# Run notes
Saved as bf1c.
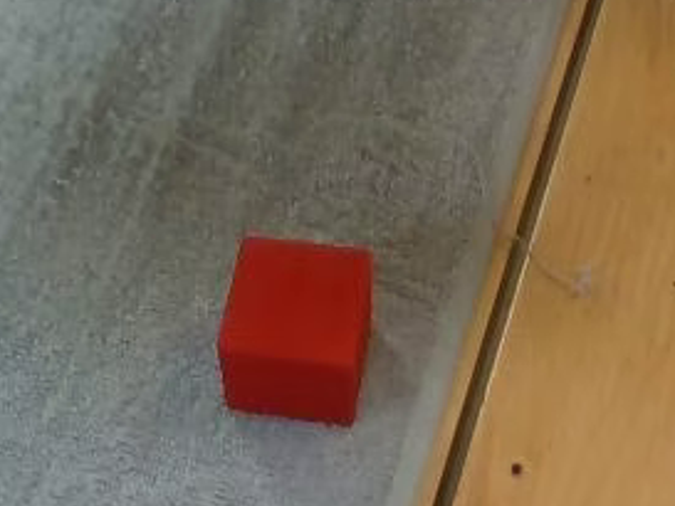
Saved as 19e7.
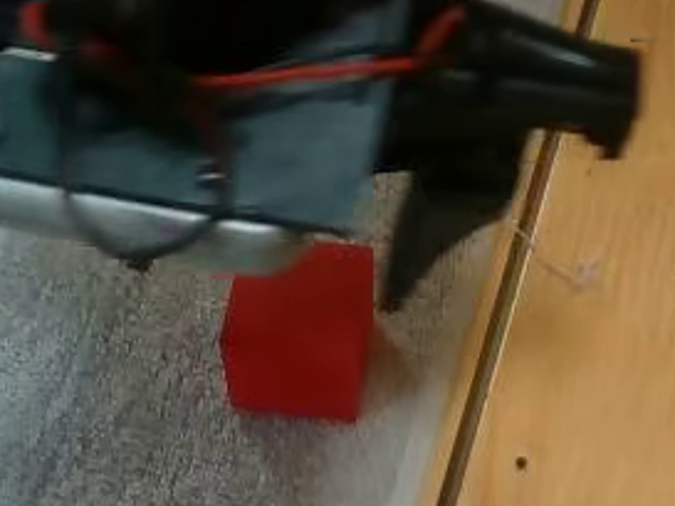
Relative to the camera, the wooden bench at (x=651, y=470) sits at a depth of 45 cm.
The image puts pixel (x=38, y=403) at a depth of 46 cm.
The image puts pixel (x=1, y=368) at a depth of 47 cm.
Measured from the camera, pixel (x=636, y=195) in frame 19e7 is 50 cm away.
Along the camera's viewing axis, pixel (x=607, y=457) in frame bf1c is 45 cm out.
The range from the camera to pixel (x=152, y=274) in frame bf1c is 49 cm.
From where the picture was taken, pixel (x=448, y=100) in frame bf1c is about 52 cm away.
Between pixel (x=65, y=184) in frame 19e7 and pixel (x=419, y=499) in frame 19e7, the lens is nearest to pixel (x=65, y=184) in frame 19e7.
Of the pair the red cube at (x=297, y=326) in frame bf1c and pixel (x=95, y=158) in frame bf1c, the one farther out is pixel (x=95, y=158) in frame bf1c.
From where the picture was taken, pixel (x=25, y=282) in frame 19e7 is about 48 cm away.
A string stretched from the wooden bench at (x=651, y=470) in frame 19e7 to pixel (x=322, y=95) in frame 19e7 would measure 20 cm.
